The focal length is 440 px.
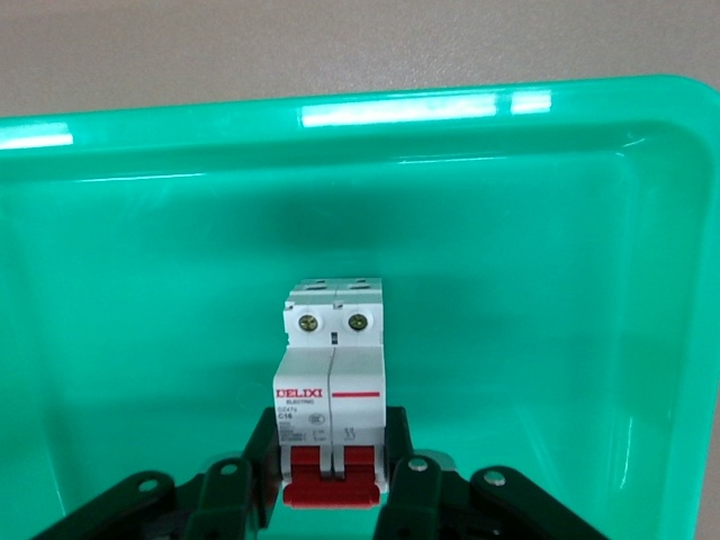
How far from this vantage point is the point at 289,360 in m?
0.149

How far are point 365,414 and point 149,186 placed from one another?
0.135m

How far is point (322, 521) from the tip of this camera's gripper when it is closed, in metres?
0.100

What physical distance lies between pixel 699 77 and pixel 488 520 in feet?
0.597

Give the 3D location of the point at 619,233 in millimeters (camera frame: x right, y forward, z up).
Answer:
(109, 183, 16)

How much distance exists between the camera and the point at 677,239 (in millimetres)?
159

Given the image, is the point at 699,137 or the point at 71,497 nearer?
the point at 699,137

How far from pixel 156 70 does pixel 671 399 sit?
9.68 inches

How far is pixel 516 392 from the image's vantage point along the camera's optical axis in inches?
8.13

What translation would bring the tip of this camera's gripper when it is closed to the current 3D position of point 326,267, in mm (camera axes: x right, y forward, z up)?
(-5, 31, 62)

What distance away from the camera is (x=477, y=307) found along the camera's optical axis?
0.645 ft

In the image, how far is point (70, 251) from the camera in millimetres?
199

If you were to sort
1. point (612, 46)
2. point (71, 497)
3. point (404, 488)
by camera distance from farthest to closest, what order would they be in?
point (71, 497)
point (612, 46)
point (404, 488)

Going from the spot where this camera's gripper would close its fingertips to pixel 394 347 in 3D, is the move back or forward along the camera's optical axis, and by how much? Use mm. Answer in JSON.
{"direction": "forward", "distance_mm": 40}

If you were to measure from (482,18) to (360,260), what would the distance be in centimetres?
10.8

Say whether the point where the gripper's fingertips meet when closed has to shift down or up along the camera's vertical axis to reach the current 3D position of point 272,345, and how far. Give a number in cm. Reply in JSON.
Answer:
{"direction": "up", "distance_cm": 2.5}

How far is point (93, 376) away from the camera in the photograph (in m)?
0.215

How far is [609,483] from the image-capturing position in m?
0.210

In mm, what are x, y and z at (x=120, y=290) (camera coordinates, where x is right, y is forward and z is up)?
(-113, 203, -9)

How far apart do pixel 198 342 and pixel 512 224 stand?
15.4 centimetres

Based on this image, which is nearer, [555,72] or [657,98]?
[657,98]

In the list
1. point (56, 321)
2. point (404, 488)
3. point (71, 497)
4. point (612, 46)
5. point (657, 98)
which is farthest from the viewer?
point (71, 497)

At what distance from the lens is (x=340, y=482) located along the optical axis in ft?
0.459

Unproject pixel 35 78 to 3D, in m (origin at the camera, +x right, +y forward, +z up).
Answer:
(-0.137, 0.181, 0.081)

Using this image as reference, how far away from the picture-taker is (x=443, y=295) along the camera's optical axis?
0.196 m

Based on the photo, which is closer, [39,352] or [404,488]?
[404,488]

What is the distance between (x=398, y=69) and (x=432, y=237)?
2.76 inches
